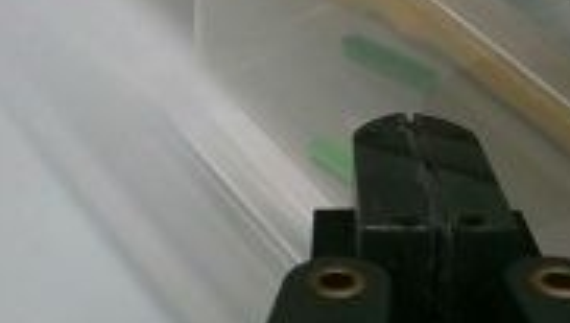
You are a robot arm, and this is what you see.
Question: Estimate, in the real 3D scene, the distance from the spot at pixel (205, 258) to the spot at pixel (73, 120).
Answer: 2.1 inches

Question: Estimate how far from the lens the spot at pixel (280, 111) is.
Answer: 6.6 inches

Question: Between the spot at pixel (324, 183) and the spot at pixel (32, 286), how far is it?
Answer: 2.7 inches

